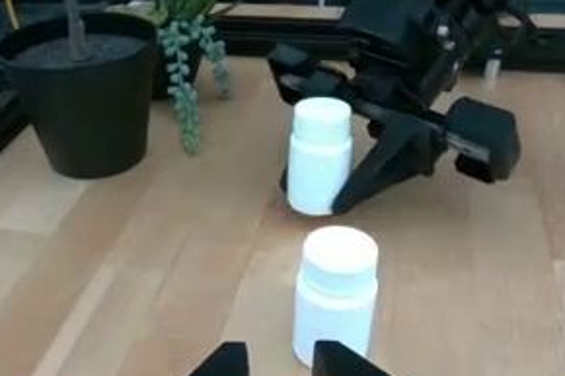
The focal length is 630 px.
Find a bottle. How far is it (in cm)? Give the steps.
Position in the image: (336, 287)
Endpoints: (297, 294), (375, 298)
Size in the image = sqrt((375 - 297)^2 + (298 - 294)^2) = 78 px
True size: about 3.7 cm
Distance from the camera = focal length * true size / size in the image = 630 * 3.7 / 78 = 29.9 cm
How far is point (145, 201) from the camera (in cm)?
46.2
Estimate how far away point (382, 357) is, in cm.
33.3
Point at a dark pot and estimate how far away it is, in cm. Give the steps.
Position in the image: (84, 98)
Endpoints: (23, 105), (151, 88)
Size in the image = sqrt((151 - 23)^2 + (105 - 88)^2) = 129 px
True size: about 9.2 cm
Distance from the camera = focal length * true size / size in the image = 630 * 9.2 / 129 = 44.9 cm
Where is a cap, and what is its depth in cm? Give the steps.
Position in the image: (322, 112)
Endpoints: (295, 120), (349, 120)
Size in the image = 349 - 295 = 54 px
True size: about 3.4 cm
Distance from the camera = focal length * true size / size in the image = 630 * 3.4 / 54 = 39.7 cm
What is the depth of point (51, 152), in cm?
48.3
